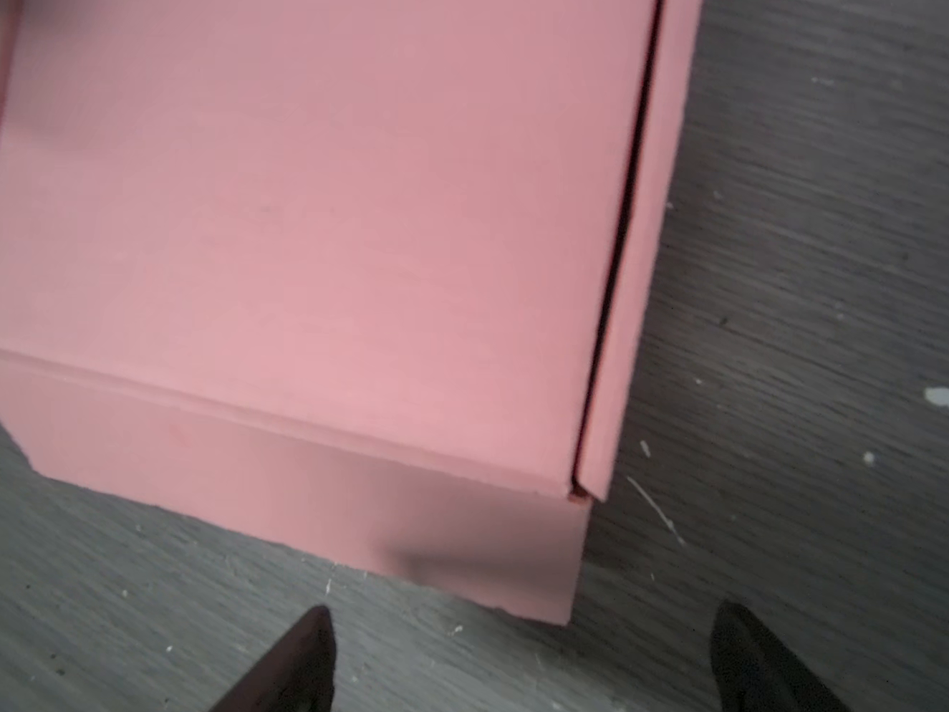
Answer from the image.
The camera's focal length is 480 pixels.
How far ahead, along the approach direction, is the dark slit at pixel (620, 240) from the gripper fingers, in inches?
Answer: 0.9 in
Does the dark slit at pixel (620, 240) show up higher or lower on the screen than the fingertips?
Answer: Higher
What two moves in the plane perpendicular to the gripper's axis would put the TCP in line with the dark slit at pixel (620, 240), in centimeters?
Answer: Right: 1.8 cm, up: 6.6 cm
